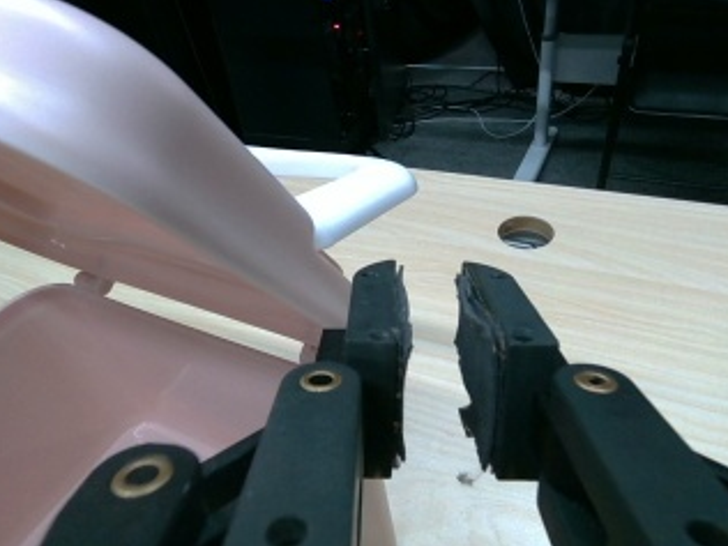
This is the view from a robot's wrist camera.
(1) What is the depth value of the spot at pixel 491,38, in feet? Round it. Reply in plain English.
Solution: The spot at pixel 491,38 sits about 6 ft away.
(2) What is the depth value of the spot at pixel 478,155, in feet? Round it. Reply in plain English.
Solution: The spot at pixel 478,155 sits about 6 ft away.
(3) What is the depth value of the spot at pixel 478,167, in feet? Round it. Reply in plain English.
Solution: The spot at pixel 478,167 sits about 6 ft away.
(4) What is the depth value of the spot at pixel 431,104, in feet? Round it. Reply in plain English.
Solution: The spot at pixel 431,104 sits about 7 ft away.
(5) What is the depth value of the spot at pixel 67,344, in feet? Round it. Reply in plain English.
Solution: The spot at pixel 67,344 sits about 1 ft away.
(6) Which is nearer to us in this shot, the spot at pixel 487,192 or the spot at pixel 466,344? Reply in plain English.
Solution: The spot at pixel 466,344 is in front.
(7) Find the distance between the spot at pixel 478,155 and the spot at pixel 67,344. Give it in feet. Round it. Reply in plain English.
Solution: My estimate is 5 ft.
